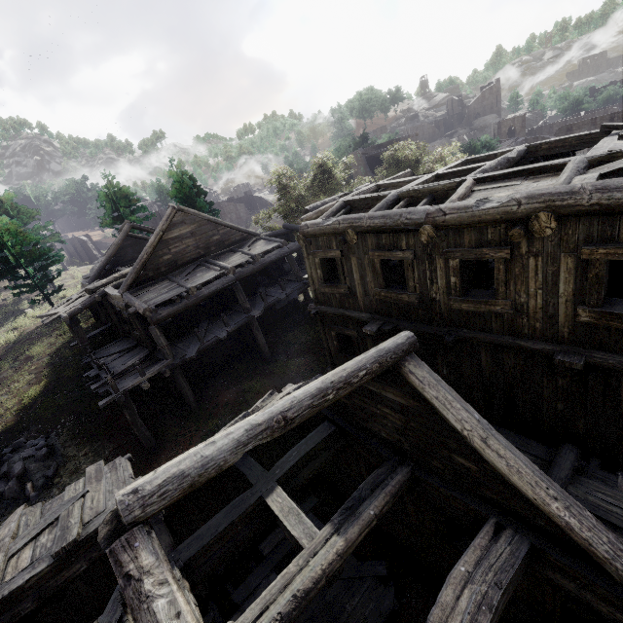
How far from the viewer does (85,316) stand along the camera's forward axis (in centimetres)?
2786

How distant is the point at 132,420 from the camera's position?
13391 mm

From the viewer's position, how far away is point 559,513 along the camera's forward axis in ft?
14.3

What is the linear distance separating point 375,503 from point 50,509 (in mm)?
8767

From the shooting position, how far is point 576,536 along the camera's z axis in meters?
4.24

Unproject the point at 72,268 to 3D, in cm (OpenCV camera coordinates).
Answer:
(-3486, -632, 4544)

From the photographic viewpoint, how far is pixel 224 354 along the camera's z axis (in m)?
18.5

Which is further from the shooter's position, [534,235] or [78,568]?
[78,568]

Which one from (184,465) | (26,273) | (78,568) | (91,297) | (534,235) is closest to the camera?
(184,465)

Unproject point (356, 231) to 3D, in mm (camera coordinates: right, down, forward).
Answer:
(1228, -2179, 8453)

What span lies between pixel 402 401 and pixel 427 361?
291 centimetres

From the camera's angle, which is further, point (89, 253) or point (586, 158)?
point (89, 253)

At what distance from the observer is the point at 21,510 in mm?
8719

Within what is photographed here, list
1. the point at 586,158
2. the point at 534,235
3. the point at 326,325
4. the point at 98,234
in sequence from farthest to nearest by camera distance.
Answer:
the point at 98,234 > the point at 326,325 > the point at 586,158 > the point at 534,235

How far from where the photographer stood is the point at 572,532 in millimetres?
4262

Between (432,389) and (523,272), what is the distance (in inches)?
115

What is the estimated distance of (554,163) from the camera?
21.7 feet

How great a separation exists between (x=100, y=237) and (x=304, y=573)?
87356 millimetres

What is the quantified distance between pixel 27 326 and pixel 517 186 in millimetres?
36510

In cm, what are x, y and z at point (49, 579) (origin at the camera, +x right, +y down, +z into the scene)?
(-565, 577, 670)

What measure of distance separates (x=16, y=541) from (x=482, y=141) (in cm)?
3953

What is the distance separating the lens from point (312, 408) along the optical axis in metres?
4.67

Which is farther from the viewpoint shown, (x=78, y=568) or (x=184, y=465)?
(x=78, y=568)
